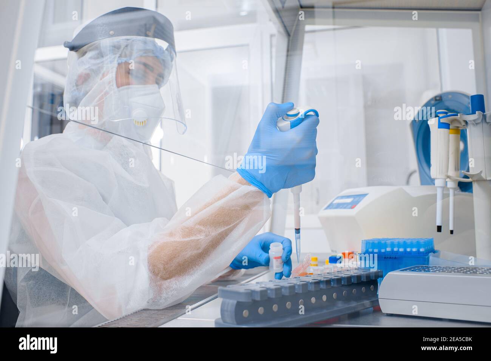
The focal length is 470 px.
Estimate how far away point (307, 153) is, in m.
0.83
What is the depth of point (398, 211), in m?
1.06
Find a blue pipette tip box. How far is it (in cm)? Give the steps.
Position in the image: (394, 252)
Edge pixels: (358, 255), (434, 249)
Size in the image = √((434 - 358)² + (255 - 249)²) = 76 px
Physical size ≈ 13.1 cm
Depth = focal length · physical size / size in the image = 470 · 13.1 / 76 = 81.0 cm
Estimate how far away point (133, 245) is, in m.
0.80
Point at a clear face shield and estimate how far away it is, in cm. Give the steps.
Position in the image: (125, 84)
Edge pixels: (68, 65), (181, 102)
Size in the image = √((181 - 68)² + (102 - 65)²) = 119 px
Physical size ≈ 23.8 cm
Depth = focal length · physical size / size in the image = 470 · 23.8 / 119 = 94.0 cm
